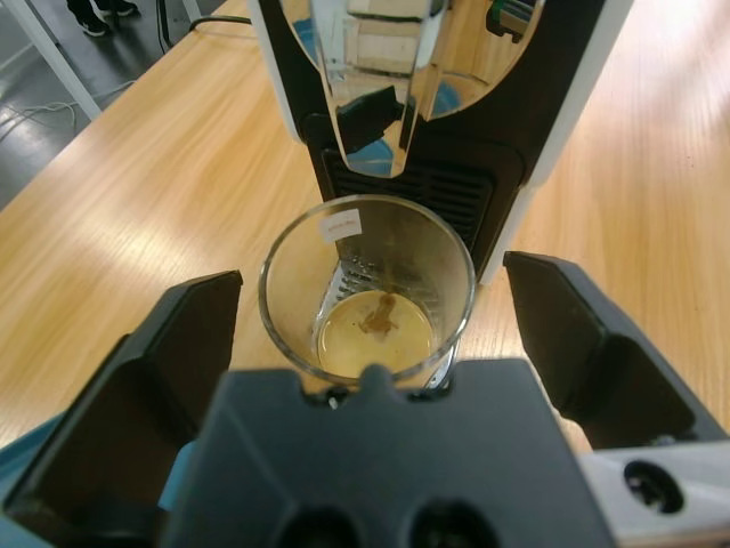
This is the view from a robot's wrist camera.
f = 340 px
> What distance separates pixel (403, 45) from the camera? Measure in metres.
0.067 metres
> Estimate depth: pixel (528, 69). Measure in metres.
0.089 metres
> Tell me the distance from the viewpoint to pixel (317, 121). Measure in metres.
0.125 metres
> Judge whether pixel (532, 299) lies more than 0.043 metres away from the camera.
yes
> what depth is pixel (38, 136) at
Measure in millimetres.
1552 millimetres
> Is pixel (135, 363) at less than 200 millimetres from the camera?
yes
